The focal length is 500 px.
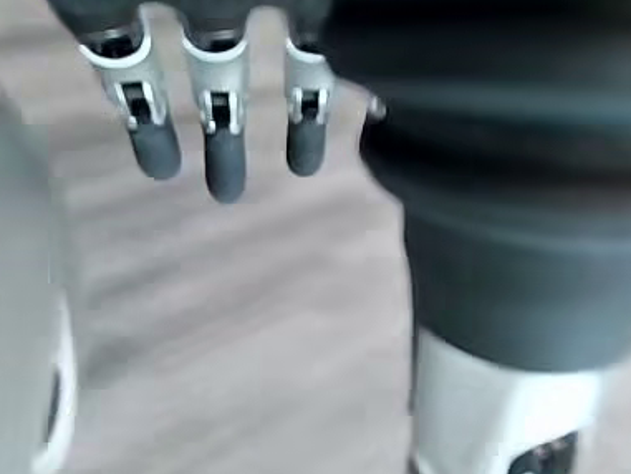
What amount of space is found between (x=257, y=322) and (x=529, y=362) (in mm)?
471

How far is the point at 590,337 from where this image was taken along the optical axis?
100 mm

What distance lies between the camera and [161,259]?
510mm

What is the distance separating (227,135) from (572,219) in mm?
111

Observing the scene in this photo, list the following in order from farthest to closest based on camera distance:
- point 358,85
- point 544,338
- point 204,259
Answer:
point 204,259
point 544,338
point 358,85

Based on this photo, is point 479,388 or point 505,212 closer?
point 505,212

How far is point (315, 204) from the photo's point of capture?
2.014 ft

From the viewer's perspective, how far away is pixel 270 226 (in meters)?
0.579

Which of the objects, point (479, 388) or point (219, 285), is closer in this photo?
point (479, 388)

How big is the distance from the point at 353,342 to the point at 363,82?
573mm

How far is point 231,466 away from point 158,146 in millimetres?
465

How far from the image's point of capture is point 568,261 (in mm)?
88

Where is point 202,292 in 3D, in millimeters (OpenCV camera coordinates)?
(-122, 60, 528)

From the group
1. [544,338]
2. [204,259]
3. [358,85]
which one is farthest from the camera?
[204,259]

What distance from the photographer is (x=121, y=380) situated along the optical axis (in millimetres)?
476

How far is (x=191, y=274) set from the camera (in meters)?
0.524

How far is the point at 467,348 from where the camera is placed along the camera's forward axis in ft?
0.359

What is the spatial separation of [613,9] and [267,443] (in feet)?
1.836

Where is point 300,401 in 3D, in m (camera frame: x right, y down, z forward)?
(-0.017, 0.193, 0.573)

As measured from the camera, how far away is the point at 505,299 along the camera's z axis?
0.319ft

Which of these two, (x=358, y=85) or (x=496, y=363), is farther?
(x=496, y=363)

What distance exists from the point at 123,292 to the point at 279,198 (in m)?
0.208

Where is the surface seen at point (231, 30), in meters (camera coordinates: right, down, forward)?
(-0.021, -0.050, 0.125)
